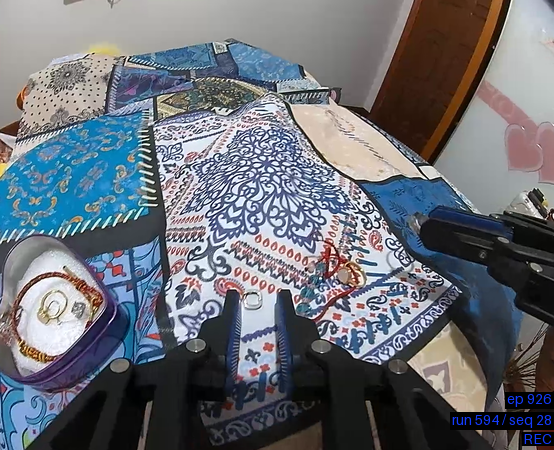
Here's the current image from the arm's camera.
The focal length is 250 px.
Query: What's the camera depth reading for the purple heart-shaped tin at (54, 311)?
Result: Looks like 10.0 cm.
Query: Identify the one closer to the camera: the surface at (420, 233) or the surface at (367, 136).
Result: The surface at (420, 233), by the look of it.
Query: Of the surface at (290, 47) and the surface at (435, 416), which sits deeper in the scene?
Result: I'd go with the surface at (290, 47).
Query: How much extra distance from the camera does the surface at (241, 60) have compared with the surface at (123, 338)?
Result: It's 48.5 cm farther away.
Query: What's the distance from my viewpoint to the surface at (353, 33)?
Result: About 138.8 cm.
